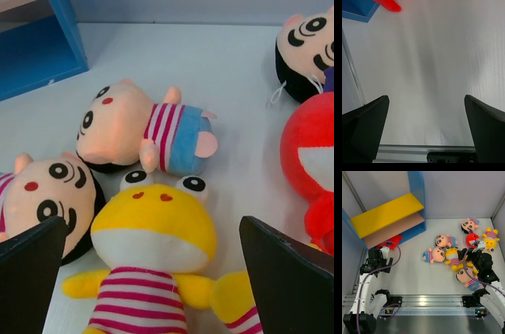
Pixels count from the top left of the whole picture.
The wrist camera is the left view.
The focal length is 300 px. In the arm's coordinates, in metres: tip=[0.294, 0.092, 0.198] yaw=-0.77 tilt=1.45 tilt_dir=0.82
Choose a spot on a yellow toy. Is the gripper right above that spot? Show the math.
Yellow toy: pixel (148, 278)
Going straight down, the gripper lands at: (179, 285)
Gap right in the picture ~ -0.026 m
Gap up in the picture ~ 0.005 m
Picture right, in the arm's axes = (cos(yaw), sin(yaw)) = (cos(-0.77), sin(-0.77)) = (0.718, -0.696)
Picture up, in the arm's axes = (-sin(yaw), cos(yaw)) = (0.696, 0.718)
Move = gap right * picture right + gap up * picture up = -0.026 * (0.718, -0.696) + 0.005 * (0.696, 0.718) = (-0.015, 0.022) m
New position = tip + move = (0.294, 0.092) + (-0.015, 0.022) = (0.279, 0.114) m
Distance to move = sqrt((-0.015)**2 + 0.022**2) = 0.027 m
Lined up (within 0.02 m)? 0.027 >= 0.02, so no
